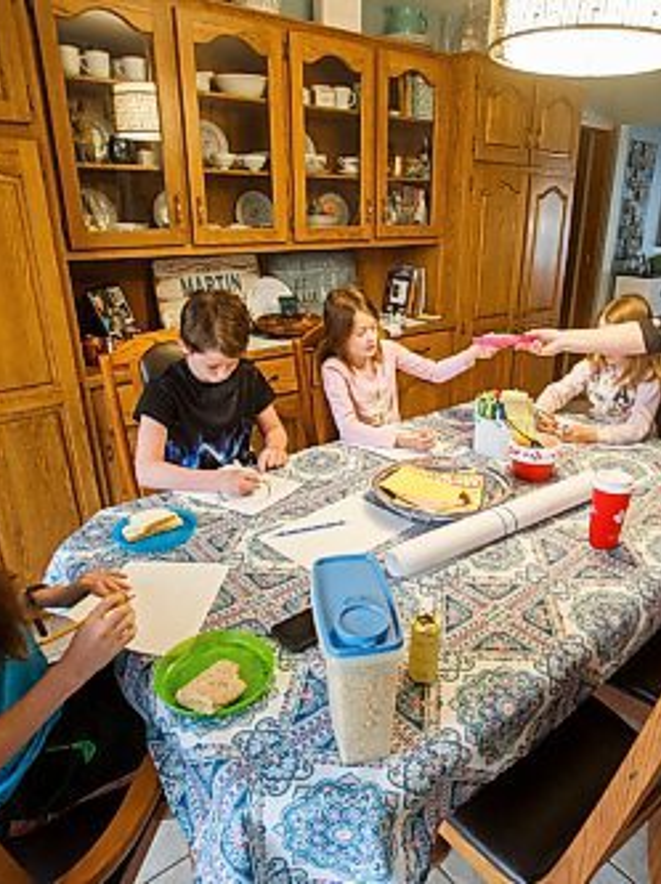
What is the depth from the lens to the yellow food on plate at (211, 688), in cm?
73.1
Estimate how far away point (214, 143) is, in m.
2.37
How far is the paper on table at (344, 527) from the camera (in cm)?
111.4
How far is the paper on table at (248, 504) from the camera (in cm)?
124.1
